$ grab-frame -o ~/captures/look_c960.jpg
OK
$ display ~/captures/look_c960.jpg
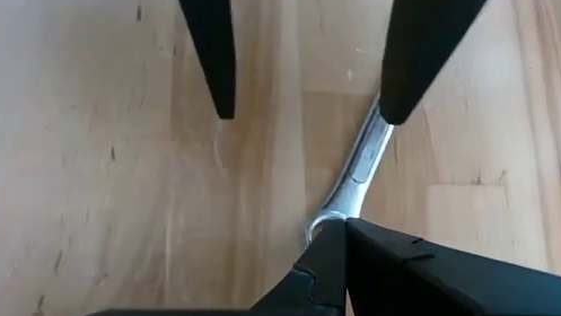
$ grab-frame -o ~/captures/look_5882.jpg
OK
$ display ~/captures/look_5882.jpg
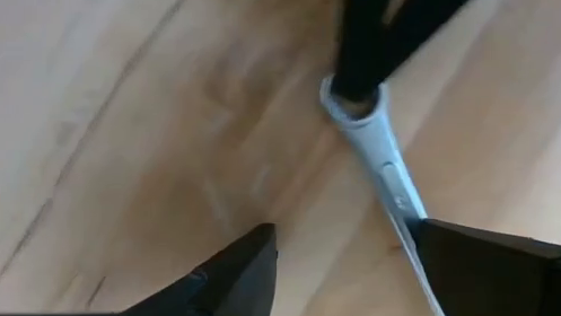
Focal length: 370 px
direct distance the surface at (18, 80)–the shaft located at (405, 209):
11 cm
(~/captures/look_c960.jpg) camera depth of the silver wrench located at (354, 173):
13 cm
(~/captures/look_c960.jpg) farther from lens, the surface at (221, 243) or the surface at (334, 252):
the surface at (221, 243)
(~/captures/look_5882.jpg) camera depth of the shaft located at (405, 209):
12 cm
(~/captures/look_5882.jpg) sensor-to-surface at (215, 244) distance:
11 cm
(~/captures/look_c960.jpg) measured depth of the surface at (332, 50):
15 cm
